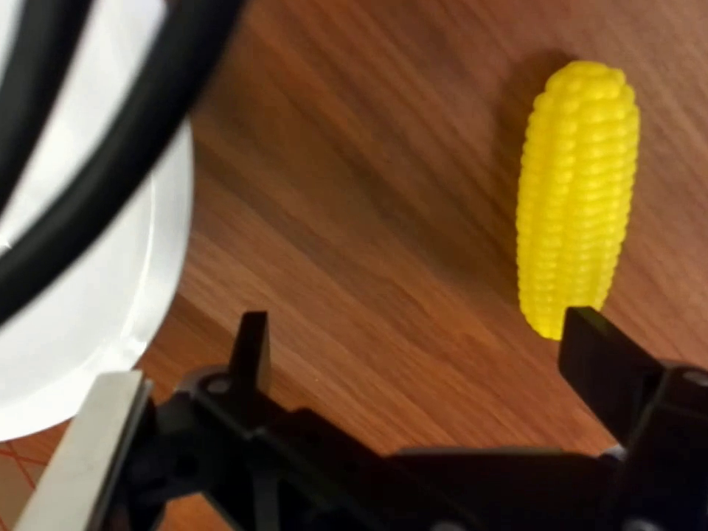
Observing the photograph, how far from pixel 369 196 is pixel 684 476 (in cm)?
12.8

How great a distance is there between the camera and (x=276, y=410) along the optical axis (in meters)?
0.10

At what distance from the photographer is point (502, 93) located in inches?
6.72

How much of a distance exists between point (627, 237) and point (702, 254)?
26 mm

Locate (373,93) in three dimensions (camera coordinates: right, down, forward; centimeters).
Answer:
(0.6, -5.5, 17.4)

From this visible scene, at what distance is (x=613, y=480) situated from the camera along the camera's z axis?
8.0cm

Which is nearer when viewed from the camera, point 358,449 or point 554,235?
point 358,449

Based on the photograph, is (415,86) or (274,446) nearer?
(274,446)

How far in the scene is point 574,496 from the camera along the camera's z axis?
8.7 centimetres

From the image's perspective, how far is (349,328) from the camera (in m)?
0.22

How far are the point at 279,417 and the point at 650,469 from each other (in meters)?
0.06

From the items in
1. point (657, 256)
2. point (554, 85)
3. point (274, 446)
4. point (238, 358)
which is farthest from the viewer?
point (657, 256)

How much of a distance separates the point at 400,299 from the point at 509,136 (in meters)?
0.07

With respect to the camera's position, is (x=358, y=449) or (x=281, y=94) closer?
(x=358, y=449)

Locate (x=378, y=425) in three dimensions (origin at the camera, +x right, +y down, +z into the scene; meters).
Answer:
(0.011, 0.070, 0.236)

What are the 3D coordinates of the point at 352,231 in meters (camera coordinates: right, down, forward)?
(-0.001, -0.012, 0.197)

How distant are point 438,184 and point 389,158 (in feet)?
0.06

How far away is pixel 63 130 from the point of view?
0.18 m

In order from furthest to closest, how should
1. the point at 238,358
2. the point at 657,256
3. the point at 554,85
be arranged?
the point at 657,256 → the point at 554,85 → the point at 238,358

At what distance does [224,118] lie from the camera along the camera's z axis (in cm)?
18.1

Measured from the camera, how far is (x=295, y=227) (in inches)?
7.81

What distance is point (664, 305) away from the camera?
0.661ft

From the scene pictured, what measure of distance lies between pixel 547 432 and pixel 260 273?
5.40 inches
